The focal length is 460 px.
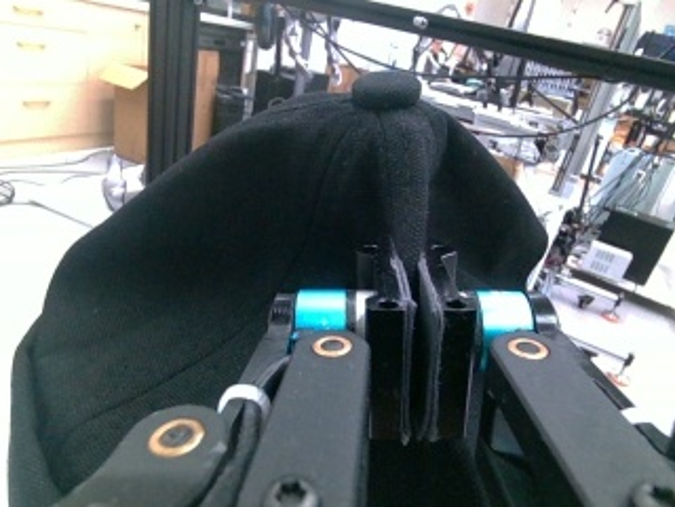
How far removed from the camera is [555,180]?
1.947 metres

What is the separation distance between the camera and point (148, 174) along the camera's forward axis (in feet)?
3.818

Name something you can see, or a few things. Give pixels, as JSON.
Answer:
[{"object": "button", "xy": [387, 89]}]

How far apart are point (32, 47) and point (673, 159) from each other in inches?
141.33

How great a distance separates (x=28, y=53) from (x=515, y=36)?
2.507 meters

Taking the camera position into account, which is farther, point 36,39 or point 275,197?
point 36,39

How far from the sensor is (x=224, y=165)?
0.128 metres

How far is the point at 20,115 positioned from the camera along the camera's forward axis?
2.400m

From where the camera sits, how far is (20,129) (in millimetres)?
2422

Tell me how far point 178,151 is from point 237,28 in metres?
2.622

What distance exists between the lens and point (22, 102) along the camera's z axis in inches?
93.96

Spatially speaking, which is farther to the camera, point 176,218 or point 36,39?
point 36,39

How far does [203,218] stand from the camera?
0.439 ft

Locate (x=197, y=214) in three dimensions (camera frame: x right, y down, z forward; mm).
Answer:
(-40, -11, 133)

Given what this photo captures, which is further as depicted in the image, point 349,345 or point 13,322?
point 13,322

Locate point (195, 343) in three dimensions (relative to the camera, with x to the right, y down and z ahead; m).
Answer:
(-0.041, 0.026, 0.136)

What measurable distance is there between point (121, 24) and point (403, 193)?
320.0 cm

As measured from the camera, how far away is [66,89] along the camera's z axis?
2.561 metres
